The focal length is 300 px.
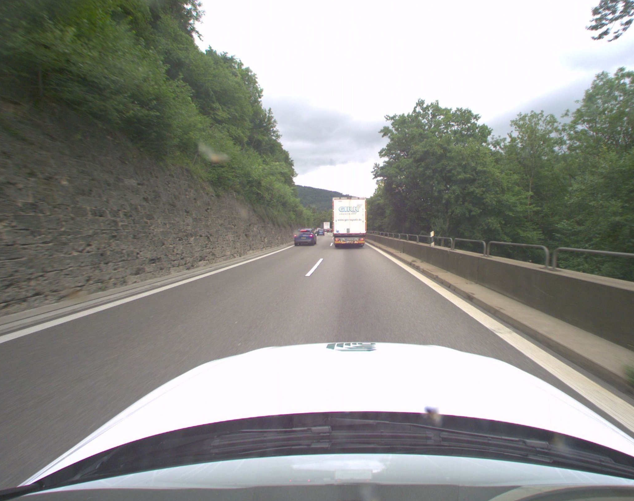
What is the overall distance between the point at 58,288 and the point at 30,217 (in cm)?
153

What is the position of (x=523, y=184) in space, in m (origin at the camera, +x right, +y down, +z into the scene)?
(22.28, -6.94, 29.82)

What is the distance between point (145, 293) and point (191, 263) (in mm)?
4361

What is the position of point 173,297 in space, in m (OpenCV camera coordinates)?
(-3.27, 1.06, 7.50)

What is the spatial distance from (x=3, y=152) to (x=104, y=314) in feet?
12.4

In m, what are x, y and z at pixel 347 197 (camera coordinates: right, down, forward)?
(2.34, -3.88, 22.09)

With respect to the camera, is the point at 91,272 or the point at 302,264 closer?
the point at 91,272

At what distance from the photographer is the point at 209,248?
45.8 feet

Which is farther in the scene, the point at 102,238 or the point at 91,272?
the point at 102,238

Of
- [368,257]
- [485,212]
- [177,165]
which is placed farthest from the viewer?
[485,212]

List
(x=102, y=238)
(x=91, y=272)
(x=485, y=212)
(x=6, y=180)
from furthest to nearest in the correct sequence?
(x=485, y=212) → (x=102, y=238) → (x=91, y=272) → (x=6, y=180)

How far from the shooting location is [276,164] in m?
22.6

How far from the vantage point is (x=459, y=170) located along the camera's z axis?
72.9ft

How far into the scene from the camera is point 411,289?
7422 mm

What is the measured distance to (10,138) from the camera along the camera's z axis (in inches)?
261

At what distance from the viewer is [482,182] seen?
71.3 ft

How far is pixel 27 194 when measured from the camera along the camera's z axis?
673cm

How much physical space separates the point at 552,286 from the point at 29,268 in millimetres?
9508

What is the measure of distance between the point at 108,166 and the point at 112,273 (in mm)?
3125

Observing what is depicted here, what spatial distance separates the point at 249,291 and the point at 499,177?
2321 centimetres

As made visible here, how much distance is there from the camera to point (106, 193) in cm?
884

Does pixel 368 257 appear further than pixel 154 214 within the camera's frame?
Yes

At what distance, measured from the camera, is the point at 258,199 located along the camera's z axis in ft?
80.9
